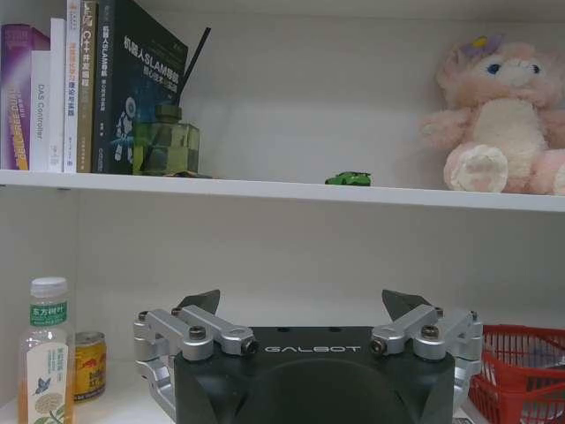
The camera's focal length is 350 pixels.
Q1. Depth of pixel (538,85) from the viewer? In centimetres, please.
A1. 51.1 centimetres

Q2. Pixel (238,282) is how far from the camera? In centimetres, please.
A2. 65.7 centimetres

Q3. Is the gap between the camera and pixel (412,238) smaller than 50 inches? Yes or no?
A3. yes

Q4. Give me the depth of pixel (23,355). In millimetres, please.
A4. 433 millimetres

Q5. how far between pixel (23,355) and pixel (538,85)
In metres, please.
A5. 0.795 metres

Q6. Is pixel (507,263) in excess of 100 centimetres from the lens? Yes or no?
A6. no

